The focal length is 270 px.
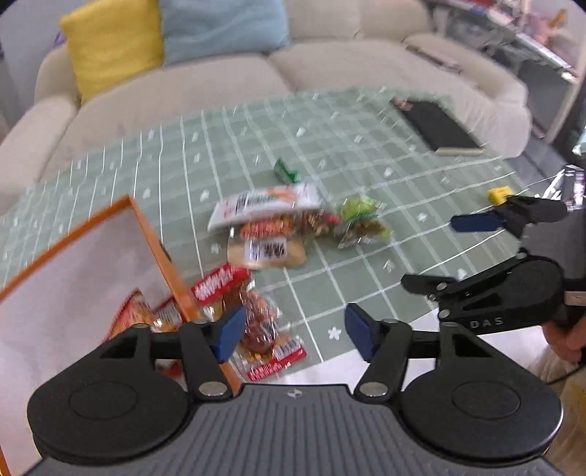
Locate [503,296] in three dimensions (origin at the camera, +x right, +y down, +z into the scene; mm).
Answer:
(119, 30, 119)

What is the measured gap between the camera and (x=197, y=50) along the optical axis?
2.217 feet

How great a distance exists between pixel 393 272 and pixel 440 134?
345mm

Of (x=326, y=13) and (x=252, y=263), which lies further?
(x=326, y=13)

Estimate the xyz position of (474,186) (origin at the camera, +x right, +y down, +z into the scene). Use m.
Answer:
(0.315, -0.100, 0.393)

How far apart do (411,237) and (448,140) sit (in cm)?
27.7

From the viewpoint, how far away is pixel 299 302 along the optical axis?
0.948 ft

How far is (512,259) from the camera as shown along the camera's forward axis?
13.6 cm

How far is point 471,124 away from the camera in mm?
663

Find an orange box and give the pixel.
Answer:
(158,249)

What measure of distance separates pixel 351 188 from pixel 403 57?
29.47 inches

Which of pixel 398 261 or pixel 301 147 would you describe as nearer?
pixel 398 261

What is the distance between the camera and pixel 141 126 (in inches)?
19.68

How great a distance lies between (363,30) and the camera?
2.881 feet

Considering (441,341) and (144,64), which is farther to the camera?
(144,64)

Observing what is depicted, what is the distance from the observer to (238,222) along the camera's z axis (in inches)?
12.50

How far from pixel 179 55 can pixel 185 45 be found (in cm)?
4.2

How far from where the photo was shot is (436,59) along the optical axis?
0.767 meters
